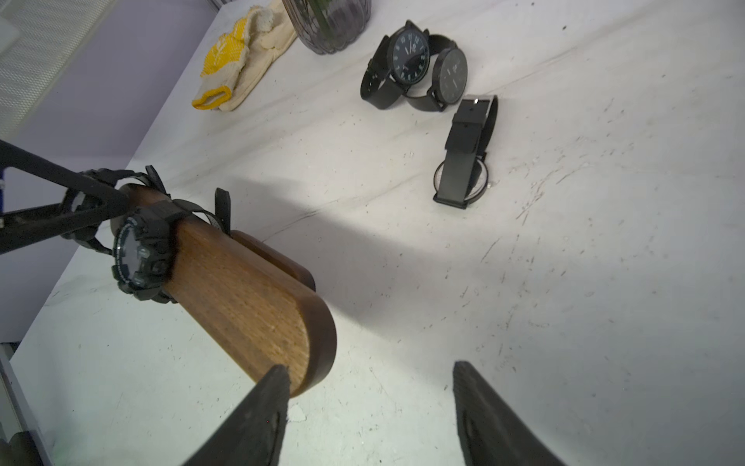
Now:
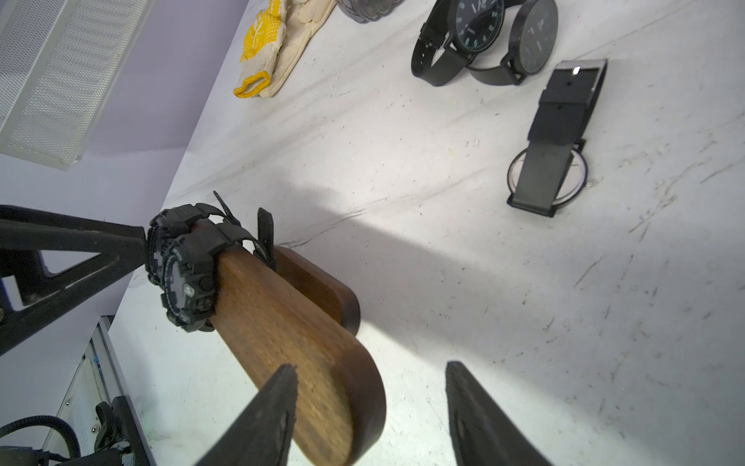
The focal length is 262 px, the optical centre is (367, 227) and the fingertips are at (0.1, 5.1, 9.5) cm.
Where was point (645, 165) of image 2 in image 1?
[525, 171]
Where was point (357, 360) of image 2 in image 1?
[315, 304]
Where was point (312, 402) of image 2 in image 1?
[273, 341]
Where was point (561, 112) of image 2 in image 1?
[466, 130]
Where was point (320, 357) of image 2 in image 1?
[283, 301]
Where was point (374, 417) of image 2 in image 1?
[326, 349]
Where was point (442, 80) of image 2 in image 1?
[385, 104]
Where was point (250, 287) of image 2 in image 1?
[216, 251]
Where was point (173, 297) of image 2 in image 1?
[125, 269]
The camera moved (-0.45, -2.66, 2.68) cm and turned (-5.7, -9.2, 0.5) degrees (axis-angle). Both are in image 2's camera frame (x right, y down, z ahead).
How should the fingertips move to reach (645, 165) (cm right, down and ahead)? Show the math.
Same point in image 1: (525, 171)
Lens distortion: small
Without the rotation = (525, 171) rotated by (5.7, 9.2, -0.5) degrees = (595, 132)
Parallax in x = 595 - 645 = -50 px
Pixels from centre = 595 - 367 = 228 px
Depth = (focal length * move right - pixels from centre * move ahead) / parallax = (262 * (-0.45) - 228 * 2.68) / (-50) = (-117.9 - 611.04) / (-50) = -728.94 / (-50) = 14.6 cm
Right of the camera: about 15.6 cm
Down from the camera: about -3.2 cm
Offset = (right, down, depth) - fingertips = (15.6, -3.2, 14.6) - (0.1, 5.1, 9.5) = (15.5, -8.3, 5.1) cm
Between the fingers? no
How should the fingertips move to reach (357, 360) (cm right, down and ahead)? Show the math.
Same point in image 1: (315, 304)
Lens distortion: small
Without the rotation = (315, 304) rotated by (5.7, 9.2, -0.5) degrees = (359, 275)
Parallax in y = 275 - 360 = -85 px
Pixels from centre = 275 - 227 = 48 px
Depth = (focal length * move down - pixels from centre * move ahead) / parallax = (262 * (-2.66) - 48 * 2.68) / (-85) = (-696.92 - 128.64) / (-85) = -825.56 / (-85) = 9.7 cm
Right of the camera: about -0.4 cm
Down from the camera: about 4.6 cm
Offset = (right, down, depth) - fingertips = (-0.4, 4.6, 9.7) - (0.1, 5.1, 9.5) = (-0.5, -0.5, 0.2) cm
Between the fingers? yes
